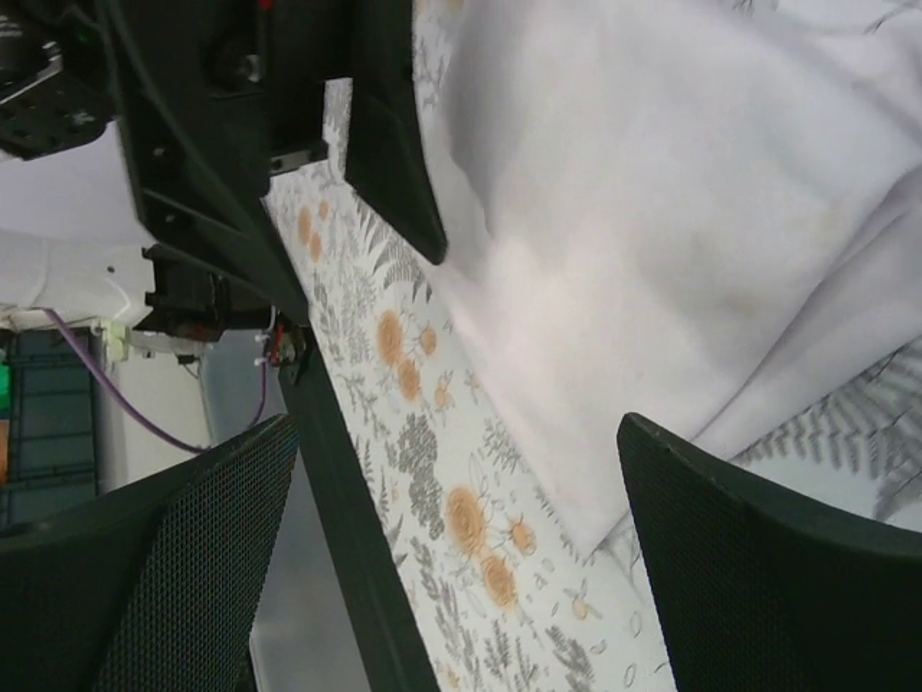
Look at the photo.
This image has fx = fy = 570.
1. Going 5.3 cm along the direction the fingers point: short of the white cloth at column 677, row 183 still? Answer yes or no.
Yes
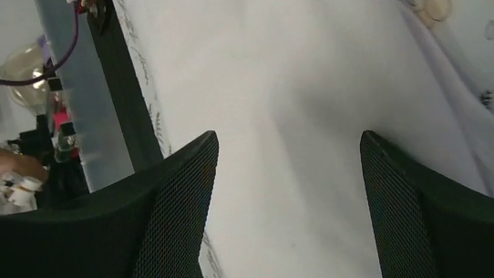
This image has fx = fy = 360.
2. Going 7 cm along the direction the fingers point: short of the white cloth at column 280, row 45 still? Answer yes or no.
No
